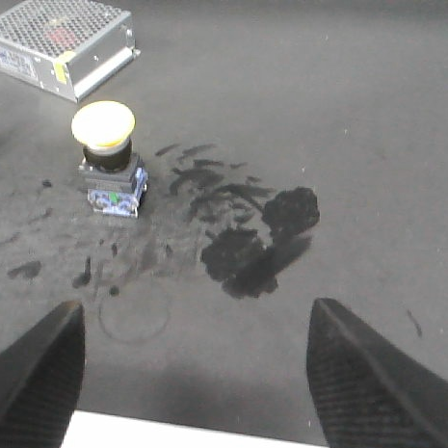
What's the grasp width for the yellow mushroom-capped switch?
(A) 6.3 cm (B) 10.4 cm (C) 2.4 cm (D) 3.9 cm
(D) 3.9 cm
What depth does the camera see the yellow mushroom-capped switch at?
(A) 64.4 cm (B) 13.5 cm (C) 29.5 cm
(C) 29.5 cm
